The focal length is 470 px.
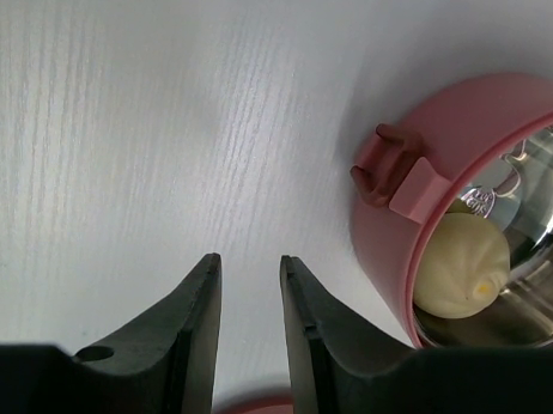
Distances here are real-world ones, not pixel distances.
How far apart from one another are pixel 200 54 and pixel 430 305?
0.168 m

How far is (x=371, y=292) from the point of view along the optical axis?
0.280 meters

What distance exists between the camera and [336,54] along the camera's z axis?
0.704 feet

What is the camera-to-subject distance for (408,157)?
20.3 centimetres

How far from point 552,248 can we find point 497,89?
0.107 meters

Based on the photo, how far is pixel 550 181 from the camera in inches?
10.13

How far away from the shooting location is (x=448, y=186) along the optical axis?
18.2cm

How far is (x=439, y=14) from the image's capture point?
21.7 centimetres

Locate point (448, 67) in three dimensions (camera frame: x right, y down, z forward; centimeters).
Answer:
(8.3, -6.8, 22.9)

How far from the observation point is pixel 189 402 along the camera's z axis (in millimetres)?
82

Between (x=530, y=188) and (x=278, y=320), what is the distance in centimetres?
15.8

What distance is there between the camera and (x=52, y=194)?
21.3 cm

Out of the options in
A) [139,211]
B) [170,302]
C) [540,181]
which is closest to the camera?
[170,302]

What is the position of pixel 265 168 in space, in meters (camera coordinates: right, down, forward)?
(-0.006, -0.019, 0.231)

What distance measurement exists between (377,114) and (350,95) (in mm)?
18

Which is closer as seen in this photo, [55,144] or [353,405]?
[353,405]

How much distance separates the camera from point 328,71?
0.712ft

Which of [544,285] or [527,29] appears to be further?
[544,285]

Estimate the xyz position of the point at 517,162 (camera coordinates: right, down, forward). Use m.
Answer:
(0.128, -0.024, 0.250)

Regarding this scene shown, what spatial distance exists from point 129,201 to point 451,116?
154mm

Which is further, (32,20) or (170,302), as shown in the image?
(32,20)

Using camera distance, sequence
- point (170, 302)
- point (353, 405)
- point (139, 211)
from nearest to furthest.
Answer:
point (353, 405) < point (170, 302) < point (139, 211)

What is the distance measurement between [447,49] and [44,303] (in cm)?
23.8
